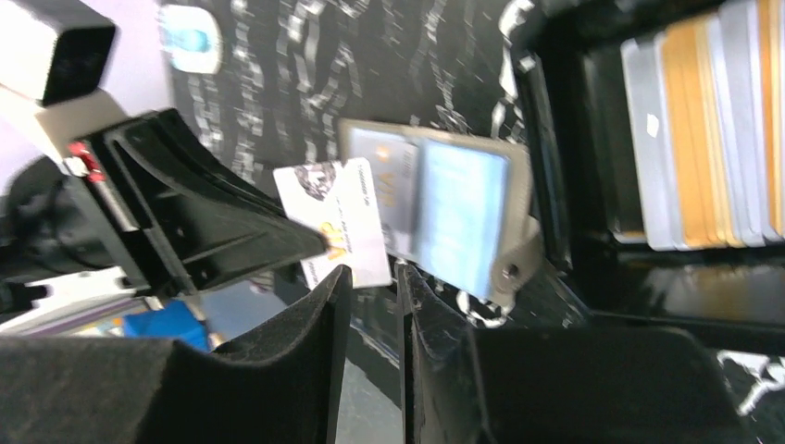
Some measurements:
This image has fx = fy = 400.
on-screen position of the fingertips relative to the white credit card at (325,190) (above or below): Below.
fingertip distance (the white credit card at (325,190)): 9.1cm.
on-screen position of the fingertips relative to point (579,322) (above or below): Above.
